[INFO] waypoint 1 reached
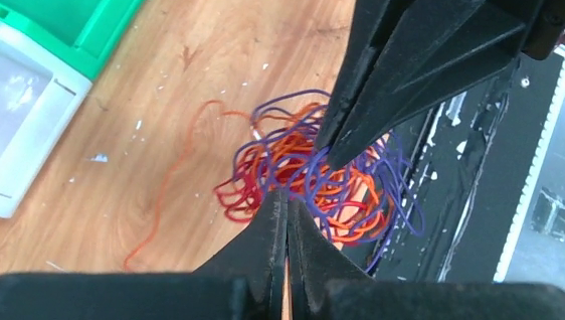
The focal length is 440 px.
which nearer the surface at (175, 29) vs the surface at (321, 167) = surface at (321, 167)
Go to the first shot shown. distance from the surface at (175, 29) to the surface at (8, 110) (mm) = 154
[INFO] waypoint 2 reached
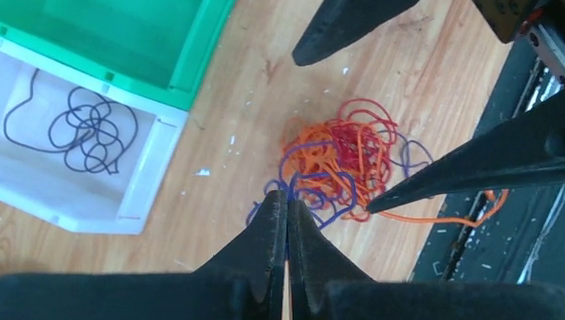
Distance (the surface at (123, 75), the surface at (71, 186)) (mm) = 134
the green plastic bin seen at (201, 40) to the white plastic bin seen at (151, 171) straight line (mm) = 122
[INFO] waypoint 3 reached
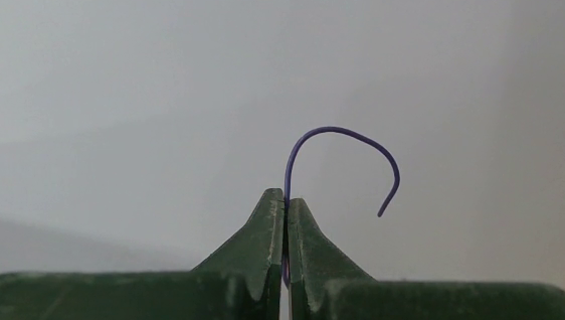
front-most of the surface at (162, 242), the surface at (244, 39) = surface at (244, 39)
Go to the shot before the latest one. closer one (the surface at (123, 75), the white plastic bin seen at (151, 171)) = surface at (123, 75)
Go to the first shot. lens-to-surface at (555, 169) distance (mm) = 456
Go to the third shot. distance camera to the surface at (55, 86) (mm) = 520
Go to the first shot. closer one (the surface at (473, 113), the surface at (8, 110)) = surface at (8, 110)
